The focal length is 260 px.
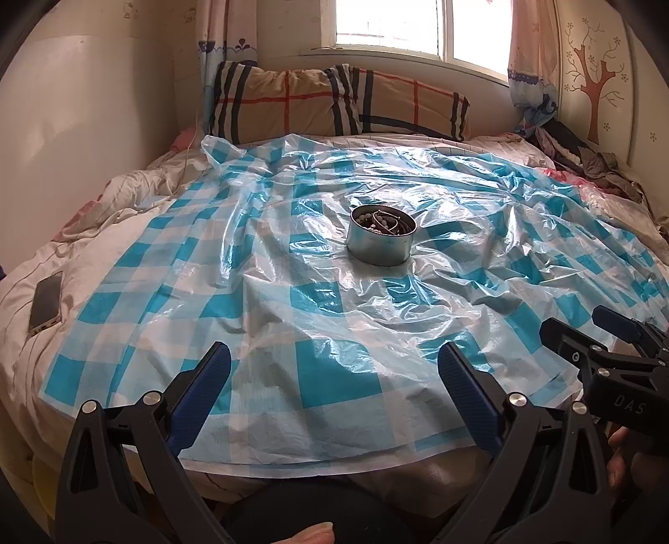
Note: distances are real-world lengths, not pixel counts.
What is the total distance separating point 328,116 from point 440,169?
0.51 metres

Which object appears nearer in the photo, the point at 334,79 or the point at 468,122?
the point at 334,79

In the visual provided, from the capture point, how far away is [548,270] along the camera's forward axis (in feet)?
0.98

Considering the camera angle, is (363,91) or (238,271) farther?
(363,91)

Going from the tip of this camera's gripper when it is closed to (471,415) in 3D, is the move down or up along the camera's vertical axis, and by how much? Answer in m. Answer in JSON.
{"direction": "down", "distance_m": 0.020}

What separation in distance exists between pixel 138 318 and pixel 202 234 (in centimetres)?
19.4

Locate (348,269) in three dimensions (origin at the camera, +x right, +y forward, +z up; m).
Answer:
(0.021, 0.329, 0.003)

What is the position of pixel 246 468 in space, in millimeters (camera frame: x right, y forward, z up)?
(-59, 133, -135)

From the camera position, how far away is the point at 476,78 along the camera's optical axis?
927mm

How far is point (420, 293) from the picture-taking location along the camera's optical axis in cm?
29.1

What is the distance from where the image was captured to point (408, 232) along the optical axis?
372 mm

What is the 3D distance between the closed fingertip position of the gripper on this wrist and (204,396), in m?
0.07

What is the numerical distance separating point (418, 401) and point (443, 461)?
51mm

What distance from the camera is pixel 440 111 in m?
0.96

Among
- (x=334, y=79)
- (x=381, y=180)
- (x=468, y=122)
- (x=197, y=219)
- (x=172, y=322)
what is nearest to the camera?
(x=172, y=322)

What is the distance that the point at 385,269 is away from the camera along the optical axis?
1.115 ft

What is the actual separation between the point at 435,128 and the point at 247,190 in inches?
36.55

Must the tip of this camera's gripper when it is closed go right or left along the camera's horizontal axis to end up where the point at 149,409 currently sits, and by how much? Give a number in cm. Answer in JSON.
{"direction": "left", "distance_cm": 5.7}

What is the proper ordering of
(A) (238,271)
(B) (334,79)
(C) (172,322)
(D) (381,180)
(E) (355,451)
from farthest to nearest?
1. (B) (334,79)
2. (D) (381,180)
3. (A) (238,271)
4. (C) (172,322)
5. (E) (355,451)

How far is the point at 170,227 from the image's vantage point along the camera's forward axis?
1.265 feet

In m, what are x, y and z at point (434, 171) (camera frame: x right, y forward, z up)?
(0.303, 0.683, 0.300)

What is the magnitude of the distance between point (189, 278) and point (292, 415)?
240 mm

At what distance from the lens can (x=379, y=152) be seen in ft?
2.66

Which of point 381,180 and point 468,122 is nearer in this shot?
point 381,180

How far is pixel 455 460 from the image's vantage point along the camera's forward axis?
0.13m

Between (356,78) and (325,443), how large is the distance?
123.0cm

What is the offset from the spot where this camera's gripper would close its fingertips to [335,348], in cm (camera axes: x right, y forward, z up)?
(0.3, 6.6, -2.5)
